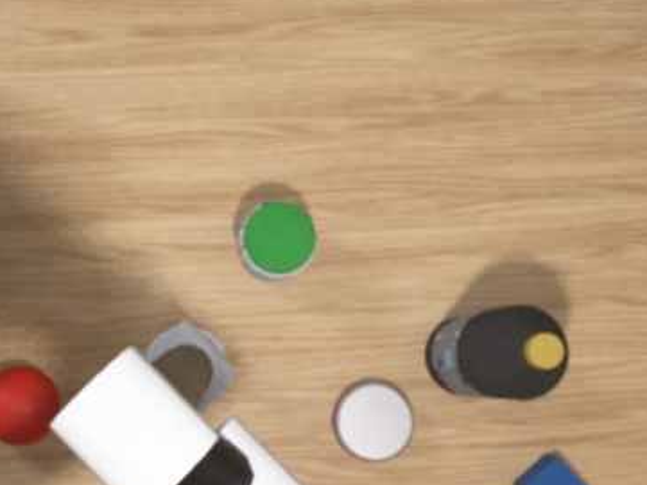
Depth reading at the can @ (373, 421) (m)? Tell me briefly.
The depth is 1.39 metres.
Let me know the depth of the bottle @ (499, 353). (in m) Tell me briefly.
1.18 metres.
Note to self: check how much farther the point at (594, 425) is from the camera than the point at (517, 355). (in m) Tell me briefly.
The gap is 0.29 metres.
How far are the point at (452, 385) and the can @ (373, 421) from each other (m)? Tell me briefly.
Best guess: 0.09 metres.
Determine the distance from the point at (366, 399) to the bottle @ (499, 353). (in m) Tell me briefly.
About 0.25 metres, straight-line.
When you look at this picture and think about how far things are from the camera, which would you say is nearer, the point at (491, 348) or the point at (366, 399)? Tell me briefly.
That's the point at (491, 348).
